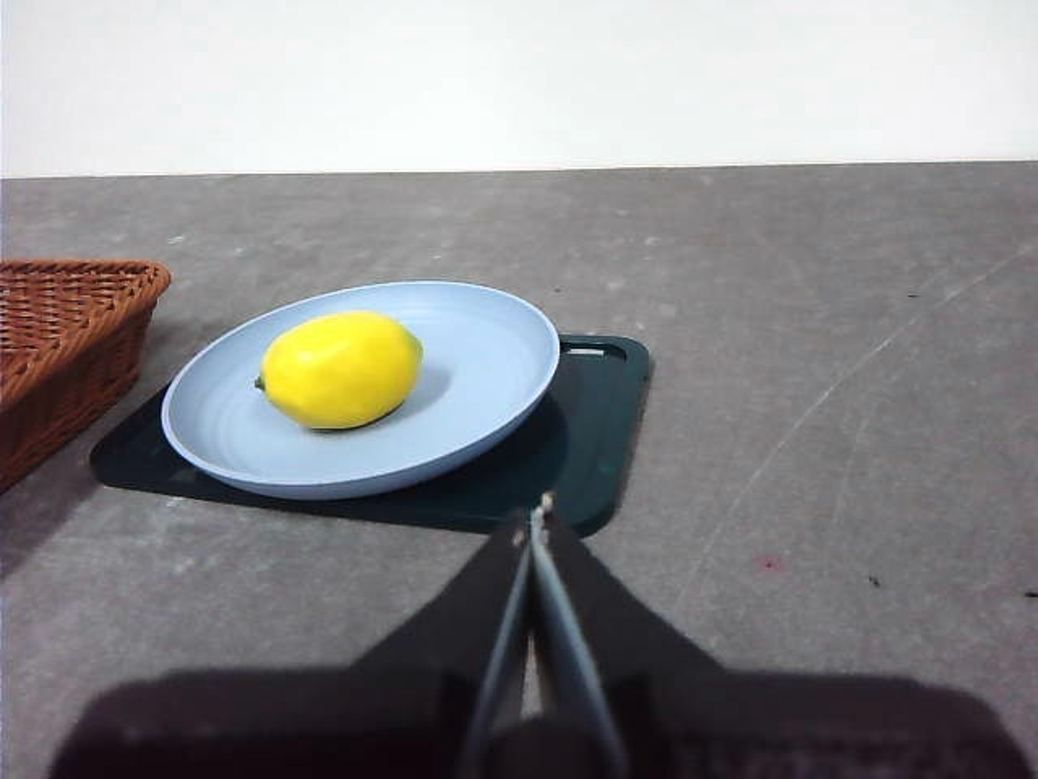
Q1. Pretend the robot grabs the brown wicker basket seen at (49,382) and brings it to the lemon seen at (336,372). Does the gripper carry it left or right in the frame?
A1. Right

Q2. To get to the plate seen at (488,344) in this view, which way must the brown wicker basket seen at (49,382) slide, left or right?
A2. Right

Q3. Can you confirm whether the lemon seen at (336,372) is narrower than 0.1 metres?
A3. Yes

